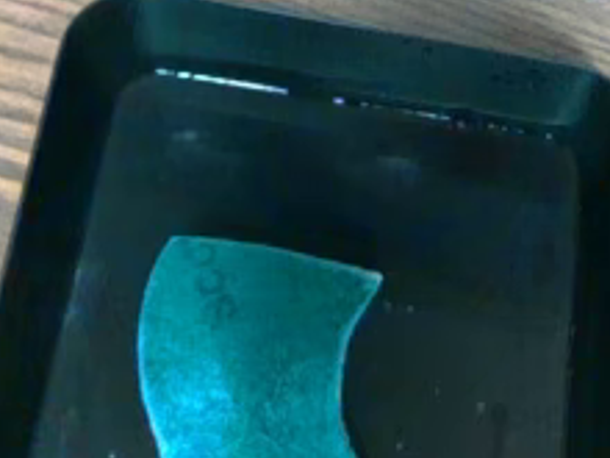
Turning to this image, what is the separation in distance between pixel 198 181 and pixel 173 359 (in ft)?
0.23

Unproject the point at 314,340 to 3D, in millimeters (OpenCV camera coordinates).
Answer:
(4, 33, 271)

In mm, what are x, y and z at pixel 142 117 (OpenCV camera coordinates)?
(-54, -38, 322)

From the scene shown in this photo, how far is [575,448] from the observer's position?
0.949 feet

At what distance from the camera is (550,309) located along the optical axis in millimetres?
305

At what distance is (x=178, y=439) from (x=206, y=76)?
0.426ft

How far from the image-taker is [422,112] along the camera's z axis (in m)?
0.33

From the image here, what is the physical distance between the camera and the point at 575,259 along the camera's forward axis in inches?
12.24

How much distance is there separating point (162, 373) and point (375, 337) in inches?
2.83

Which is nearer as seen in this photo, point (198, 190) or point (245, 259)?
point (245, 259)

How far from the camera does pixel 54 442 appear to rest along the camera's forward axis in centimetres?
28.6

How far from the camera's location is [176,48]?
0.32m

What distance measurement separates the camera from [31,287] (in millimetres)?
290

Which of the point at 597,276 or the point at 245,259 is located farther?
the point at 597,276

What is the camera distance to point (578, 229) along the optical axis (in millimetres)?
314

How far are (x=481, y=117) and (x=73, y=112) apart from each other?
0.460ft

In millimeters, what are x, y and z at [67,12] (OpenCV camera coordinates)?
(-83, -77, 336)

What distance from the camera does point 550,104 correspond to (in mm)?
311

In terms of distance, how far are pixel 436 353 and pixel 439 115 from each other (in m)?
0.09

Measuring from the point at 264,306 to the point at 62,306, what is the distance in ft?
0.23

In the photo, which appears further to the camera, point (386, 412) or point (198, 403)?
point (386, 412)
